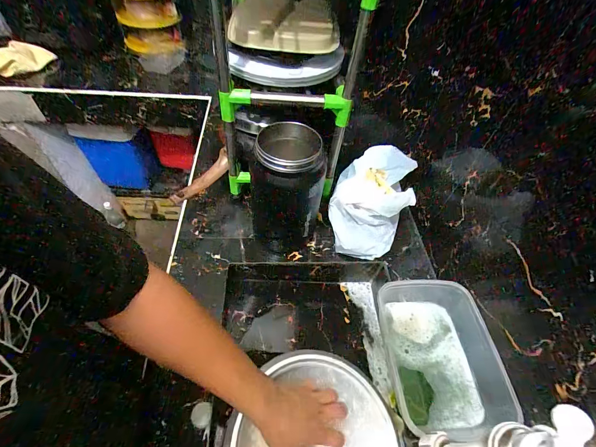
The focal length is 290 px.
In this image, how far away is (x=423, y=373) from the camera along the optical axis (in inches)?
19.46

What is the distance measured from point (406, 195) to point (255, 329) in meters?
0.42

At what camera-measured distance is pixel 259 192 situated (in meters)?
0.68

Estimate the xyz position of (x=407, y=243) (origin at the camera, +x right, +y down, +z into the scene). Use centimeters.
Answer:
(26.1, 4.7, 69.6)

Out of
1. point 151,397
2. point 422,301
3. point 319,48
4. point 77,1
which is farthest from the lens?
point 77,1

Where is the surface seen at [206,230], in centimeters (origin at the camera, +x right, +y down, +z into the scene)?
(-20.7, 1.6, 66.2)

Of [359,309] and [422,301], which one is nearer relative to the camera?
[422,301]

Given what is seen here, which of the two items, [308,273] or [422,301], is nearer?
[422,301]

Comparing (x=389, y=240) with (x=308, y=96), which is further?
(x=389, y=240)

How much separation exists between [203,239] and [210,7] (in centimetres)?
42.5

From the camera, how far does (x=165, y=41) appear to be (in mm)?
979

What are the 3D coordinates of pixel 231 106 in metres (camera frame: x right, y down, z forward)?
(-0.117, -0.207, 0.517)

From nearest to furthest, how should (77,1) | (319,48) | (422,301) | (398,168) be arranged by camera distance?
(319,48) < (422,301) < (398,168) < (77,1)

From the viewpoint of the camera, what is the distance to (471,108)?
1.717 feet

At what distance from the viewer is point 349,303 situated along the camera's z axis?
27.89 inches

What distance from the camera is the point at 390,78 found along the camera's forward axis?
21.79 inches

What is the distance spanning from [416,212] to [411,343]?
294mm

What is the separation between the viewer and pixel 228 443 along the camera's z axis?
402 mm

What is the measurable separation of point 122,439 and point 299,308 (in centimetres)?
37.9

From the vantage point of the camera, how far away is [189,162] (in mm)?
1226

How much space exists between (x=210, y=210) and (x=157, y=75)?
596mm

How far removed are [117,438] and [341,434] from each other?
1.062 ft

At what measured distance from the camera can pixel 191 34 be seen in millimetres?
909
